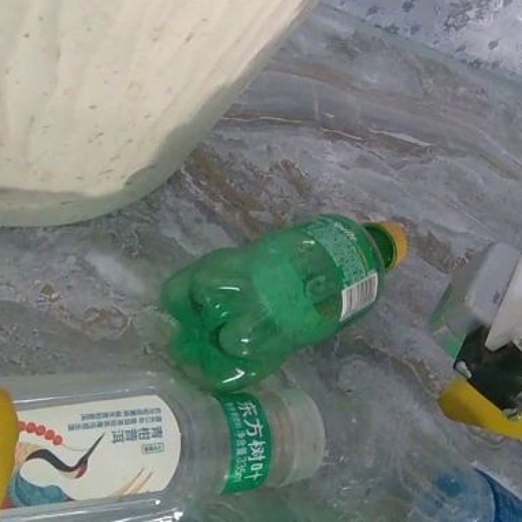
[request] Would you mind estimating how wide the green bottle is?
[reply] My estimate is 5.7 centimetres.
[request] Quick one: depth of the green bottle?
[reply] That's 22.8 centimetres.
